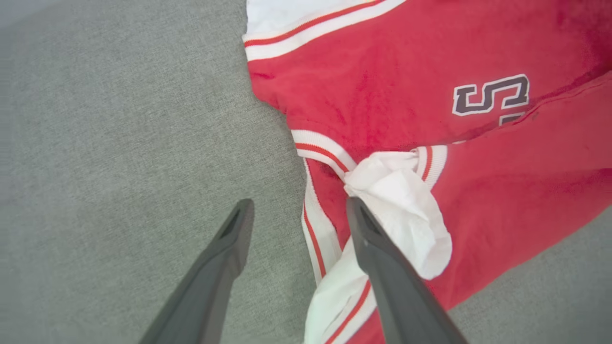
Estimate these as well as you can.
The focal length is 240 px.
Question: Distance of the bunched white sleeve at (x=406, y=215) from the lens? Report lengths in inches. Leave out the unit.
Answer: 4.9

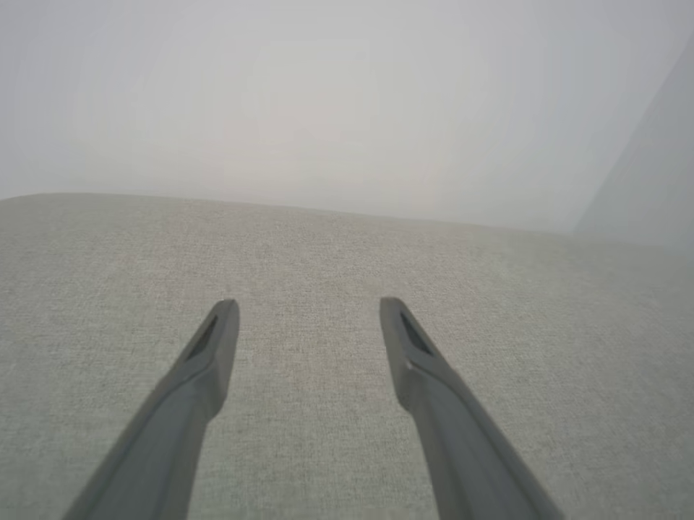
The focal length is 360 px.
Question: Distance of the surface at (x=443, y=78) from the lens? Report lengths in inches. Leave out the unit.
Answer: 21.4

